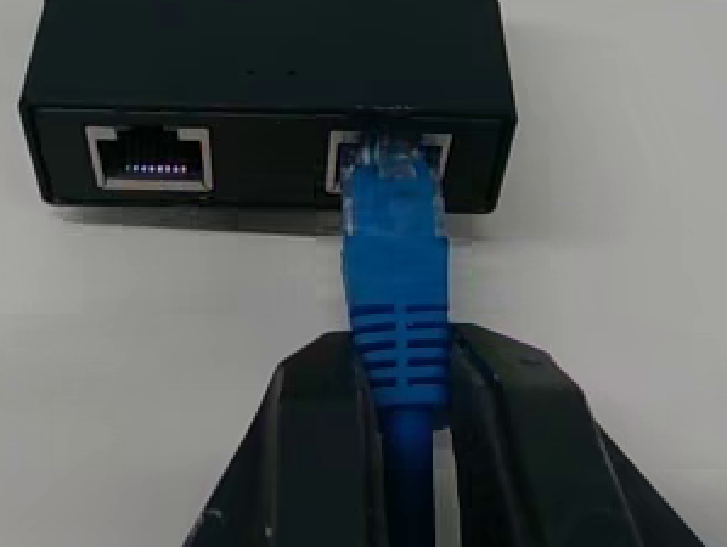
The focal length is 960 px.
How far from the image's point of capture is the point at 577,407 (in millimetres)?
77

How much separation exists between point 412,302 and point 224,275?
0.041 meters

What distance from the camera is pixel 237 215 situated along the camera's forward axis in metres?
0.134

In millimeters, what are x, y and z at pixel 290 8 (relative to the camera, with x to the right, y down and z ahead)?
(-9, -33, 121)

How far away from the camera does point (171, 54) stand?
0.115 metres

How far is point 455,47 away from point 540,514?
7.0cm

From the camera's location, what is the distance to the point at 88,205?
0.125 m

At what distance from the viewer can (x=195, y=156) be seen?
0.117 metres

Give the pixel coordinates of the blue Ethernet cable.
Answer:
[395, 278]

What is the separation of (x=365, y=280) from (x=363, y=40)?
0.036 metres

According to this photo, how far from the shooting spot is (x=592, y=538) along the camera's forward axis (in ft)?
0.215

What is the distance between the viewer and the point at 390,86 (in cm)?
11.5

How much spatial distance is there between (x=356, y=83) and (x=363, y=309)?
3.2cm

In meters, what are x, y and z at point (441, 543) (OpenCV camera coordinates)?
(0.008, 0.028, 0.101)

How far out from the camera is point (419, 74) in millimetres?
116
